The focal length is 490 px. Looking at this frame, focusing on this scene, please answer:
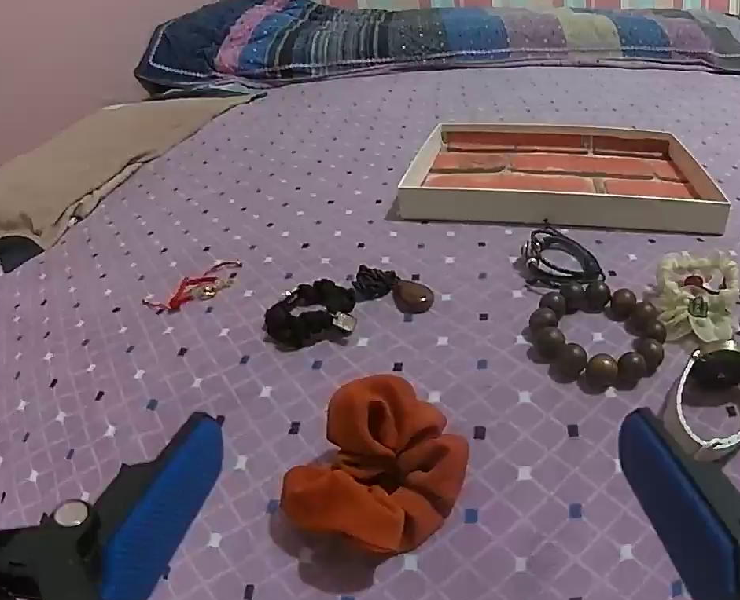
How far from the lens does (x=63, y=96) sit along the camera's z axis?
998 millimetres

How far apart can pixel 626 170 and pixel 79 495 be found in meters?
0.642

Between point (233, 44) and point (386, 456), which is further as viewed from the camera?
point (233, 44)

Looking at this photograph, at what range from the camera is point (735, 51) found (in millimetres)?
1035

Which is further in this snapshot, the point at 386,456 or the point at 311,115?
the point at 311,115

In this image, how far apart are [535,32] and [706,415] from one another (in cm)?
122.5

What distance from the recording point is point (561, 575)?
192 mm

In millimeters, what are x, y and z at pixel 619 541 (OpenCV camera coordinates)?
(120, 123, 196)

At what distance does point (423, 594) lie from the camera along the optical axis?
0.653 ft

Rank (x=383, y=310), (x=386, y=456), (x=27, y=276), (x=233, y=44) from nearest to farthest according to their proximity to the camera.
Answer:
(x=386, y=456)
(x=383, y=310)
(x=27, y=276)
(x=233, y=44)

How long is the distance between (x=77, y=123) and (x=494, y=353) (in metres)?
1.124

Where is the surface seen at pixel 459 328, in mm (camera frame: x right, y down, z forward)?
(62, 20, 335)

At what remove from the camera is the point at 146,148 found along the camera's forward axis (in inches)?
32.70

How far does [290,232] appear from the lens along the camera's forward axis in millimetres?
485

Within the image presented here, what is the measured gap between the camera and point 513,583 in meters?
0.194

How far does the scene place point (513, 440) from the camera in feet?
0.839

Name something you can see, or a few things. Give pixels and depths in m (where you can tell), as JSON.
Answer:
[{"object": "cream scrunchie", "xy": [699, 297], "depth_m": 0.294}, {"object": "brown pendant", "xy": [414, 297], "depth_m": 0.358}, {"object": "purple bed", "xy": [495, 579], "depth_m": 0.198}, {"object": "orange scrunchie", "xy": [377, 461], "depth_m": 0.225}, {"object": "thin red cord", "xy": [191, 289]}, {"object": "wooden bead bracelet", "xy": [597, 333]}]

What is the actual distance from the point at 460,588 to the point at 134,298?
370 millimetres
